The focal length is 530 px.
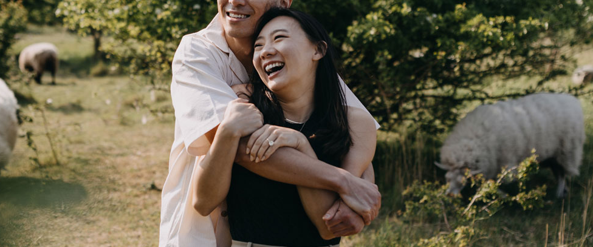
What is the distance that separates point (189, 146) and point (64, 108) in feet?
33.3

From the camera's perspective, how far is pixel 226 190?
222cm

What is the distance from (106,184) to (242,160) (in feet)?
18.1

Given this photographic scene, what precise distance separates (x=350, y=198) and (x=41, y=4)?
1875 cm

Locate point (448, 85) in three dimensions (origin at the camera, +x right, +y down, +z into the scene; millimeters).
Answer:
(2162, -555, 7834)

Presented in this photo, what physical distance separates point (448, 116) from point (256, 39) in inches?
227

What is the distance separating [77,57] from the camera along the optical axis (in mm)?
18977

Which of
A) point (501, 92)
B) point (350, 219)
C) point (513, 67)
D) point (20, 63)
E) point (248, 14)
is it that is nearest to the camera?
point (350, 219)

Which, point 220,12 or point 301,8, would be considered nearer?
point 220,12

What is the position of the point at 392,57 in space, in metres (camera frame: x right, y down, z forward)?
(1.22, -0.85, 6.89)

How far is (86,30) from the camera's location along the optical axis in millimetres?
8526

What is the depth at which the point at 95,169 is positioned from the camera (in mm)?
7692

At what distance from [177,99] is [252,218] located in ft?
2.15

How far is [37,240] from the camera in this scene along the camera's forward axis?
15.2ft

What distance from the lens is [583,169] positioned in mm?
7956

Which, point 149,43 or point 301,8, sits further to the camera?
point 149,43

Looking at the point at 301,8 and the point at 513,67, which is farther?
the point at 513,67

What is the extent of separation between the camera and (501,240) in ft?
18.9

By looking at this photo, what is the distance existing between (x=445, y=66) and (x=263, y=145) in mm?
5610

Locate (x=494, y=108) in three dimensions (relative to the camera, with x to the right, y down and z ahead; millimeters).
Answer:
(2558, -203, 7168)

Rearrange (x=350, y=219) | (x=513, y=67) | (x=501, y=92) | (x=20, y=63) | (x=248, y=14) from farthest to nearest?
(x=20, y=63), (x=501, y=92), (x=513, y=67), (x=248, y=14), (x=350, y=219)

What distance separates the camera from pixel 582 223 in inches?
241

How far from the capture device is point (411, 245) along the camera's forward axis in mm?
5559
